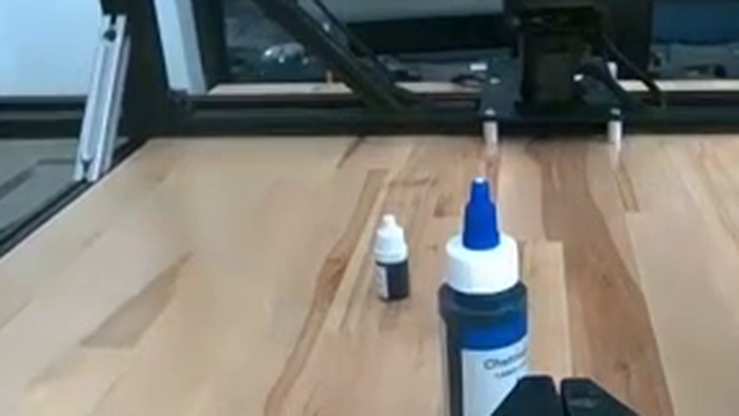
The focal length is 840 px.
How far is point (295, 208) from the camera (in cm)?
60.5
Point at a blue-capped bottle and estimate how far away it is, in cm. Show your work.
Pixel: (484, 293)
Edges: (443, 318), (526, 315)
Size in pixels = sqrt((526 - 443)^2 + (318 - 315)^2) = 83 px
Physical size: about 3.1 cm
Distance = focal length * physical size / size in pixels = 840 * 3.1 / 83 = 31.4 cm
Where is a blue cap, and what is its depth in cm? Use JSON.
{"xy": [479, 236], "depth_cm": 30.7}
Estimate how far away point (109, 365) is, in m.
0.42
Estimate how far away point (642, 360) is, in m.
0.42
